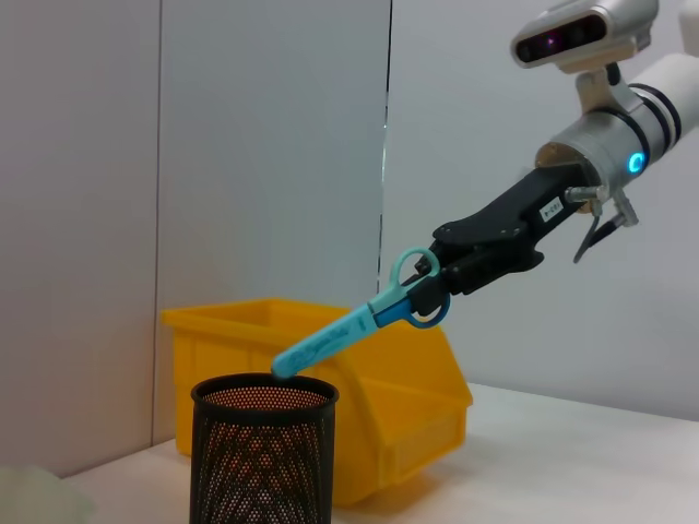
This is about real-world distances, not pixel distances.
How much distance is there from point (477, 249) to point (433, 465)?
0.24 meters

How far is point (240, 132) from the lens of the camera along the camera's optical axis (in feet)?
2.14

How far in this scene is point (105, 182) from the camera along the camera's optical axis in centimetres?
52.1

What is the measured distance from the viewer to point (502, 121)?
83.0 centimetres

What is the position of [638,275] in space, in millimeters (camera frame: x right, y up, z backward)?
(340, -12, -769)

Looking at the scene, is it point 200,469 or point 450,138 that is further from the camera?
point 450,138

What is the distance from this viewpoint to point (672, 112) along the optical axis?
42.4 centimetres

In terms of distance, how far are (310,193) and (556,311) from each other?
331mm

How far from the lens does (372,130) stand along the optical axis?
87.4 centimetres

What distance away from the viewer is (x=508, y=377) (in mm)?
844

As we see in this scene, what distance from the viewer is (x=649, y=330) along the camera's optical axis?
0.77 metres

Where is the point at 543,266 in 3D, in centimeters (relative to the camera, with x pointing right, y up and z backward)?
(24.6, -0.2, -81.6)

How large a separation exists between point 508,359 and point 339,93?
392 millimetres

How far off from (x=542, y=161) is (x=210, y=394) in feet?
0.84

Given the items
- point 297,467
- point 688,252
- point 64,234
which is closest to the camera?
point 297,467

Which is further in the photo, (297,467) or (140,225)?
(140,225)

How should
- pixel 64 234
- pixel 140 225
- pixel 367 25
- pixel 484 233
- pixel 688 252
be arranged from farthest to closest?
pixel 367 25, pixel 688 252, pixel 140 225, pixel 64 234, pixel 484 233

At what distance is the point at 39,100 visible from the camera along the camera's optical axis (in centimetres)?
46.9

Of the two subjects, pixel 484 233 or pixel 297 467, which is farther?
pixel 484 233

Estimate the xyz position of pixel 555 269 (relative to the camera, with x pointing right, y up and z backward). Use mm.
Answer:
(259, -5, -810)

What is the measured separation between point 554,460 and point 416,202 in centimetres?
40.2

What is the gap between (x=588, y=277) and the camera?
2.603ft

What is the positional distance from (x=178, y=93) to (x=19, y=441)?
0.31 m
